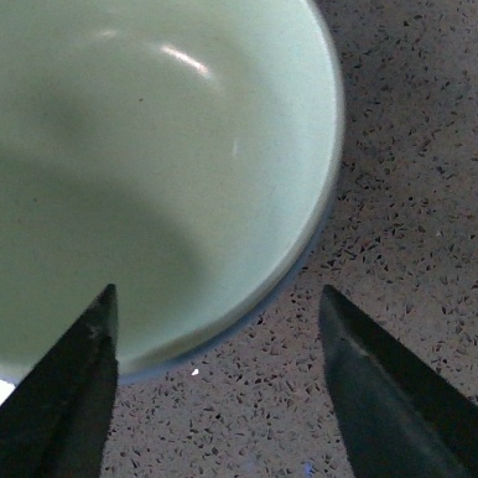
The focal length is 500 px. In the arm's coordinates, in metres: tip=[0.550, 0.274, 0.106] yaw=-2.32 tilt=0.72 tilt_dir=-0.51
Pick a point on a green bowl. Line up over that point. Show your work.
Green bowl: at (84, 97)
Going straight down, the gripper lands at: (235, 286)
Error right in the picture ≈ -0.056 m
Error up in the picture ≈ 0.071 m
Picture right, in the arm's axes = (cos(yaw), sin(yaw)) = (cos(-2.32), sin(-2.32)) = (-0.681, -0.732)
Picture up, in the arm's axes = (-sin(yaw), cos(yaw)) = (0.732, -0.681)
Move = error right × picture right + error up × picture up = -0.056 × (-0.681, -0.732) + 0.071 × (0.732, -0.681) = (0.090, -0.007) m
New position = tip + move = (0.550, 0.274) + (0.090, -0.007) = (0.640, 0.267) m
Distance to move = √(0.090² + (-0.007)²) = 0.090 m
Already lined up (within 0.02 m)? 0.090 ≥ 0.02, so no
